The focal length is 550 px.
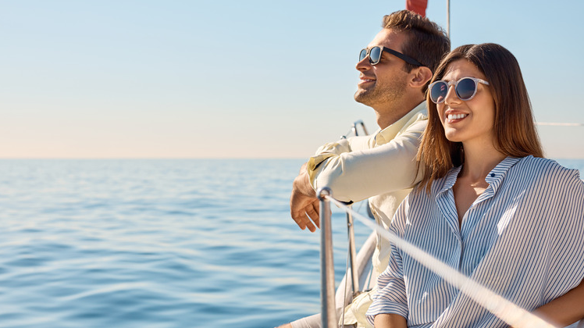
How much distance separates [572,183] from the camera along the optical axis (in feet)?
4.51

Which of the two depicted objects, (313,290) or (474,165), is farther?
(313,290)

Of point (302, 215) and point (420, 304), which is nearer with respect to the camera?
point (420, 304)

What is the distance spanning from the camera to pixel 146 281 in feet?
18.1

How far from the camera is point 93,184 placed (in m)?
28.1

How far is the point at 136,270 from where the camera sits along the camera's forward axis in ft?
20.1

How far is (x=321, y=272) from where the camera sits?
126 centimetres

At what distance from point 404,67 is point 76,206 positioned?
1457 centimetres

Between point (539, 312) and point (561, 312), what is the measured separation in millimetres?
55

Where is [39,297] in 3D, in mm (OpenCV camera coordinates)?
(-2305, 1222, 5028)

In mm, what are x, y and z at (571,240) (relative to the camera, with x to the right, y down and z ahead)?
(681, 188, 1350)

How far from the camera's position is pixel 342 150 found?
218cm

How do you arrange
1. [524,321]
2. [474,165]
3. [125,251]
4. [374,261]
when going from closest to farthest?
[524,321], [474,165], [374,261], [125,251]

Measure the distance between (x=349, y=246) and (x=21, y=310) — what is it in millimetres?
3682

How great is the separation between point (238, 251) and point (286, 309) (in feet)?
9.48

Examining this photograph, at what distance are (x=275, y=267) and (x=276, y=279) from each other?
66 cm

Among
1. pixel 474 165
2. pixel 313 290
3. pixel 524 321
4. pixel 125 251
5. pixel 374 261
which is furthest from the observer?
pixel 125 251

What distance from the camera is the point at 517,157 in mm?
1506

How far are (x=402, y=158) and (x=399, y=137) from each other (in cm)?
12

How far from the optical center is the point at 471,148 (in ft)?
5.18

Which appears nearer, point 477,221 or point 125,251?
point 477,221

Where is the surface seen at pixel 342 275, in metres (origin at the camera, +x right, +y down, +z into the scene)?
(0.55, 1.22, 6.04)

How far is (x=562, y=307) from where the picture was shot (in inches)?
52.8
